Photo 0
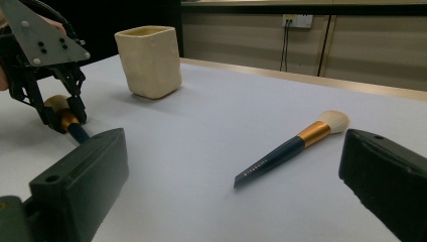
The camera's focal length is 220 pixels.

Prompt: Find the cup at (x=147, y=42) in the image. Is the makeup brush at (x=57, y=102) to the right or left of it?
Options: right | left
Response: left

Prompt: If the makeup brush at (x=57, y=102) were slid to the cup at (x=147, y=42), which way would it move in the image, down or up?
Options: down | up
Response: up

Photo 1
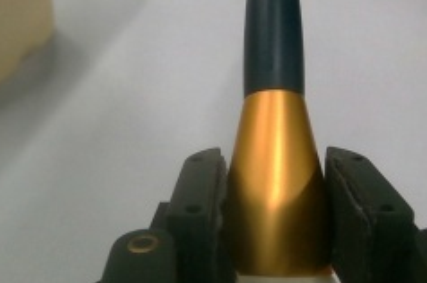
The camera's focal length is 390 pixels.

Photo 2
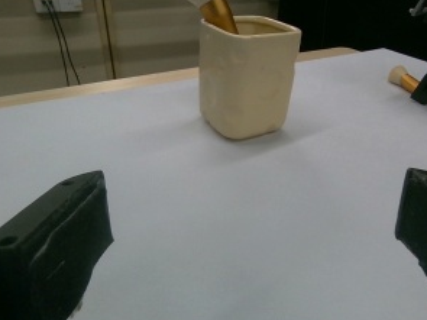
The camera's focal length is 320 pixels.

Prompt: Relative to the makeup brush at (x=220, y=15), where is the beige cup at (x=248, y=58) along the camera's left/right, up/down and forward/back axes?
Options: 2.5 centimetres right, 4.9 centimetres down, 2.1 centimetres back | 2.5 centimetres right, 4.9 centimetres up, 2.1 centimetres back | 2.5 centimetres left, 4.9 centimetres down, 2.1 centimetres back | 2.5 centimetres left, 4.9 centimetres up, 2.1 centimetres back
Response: 2.5 centimetres right, 4.9 centimetres down, 2.1 centimetres back

